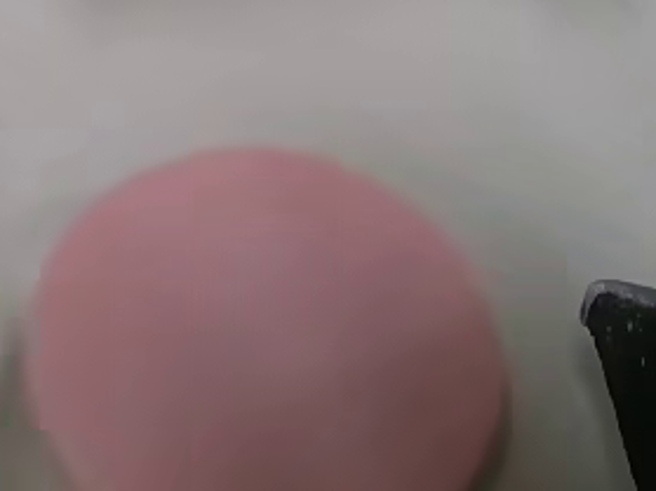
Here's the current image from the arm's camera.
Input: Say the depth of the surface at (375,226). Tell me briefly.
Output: The depth is 11.6 cm.
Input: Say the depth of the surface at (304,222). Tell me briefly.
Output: Somewhere near 11.5 cm.
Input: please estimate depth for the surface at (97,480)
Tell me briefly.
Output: Estimated at 9.5 cm.
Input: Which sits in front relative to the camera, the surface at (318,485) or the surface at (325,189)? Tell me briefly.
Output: The nearer one is the surface at (318,485).
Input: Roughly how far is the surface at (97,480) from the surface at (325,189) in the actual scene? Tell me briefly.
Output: Around 4.6 cm, point to point.
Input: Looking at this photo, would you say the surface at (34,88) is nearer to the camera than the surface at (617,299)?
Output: No
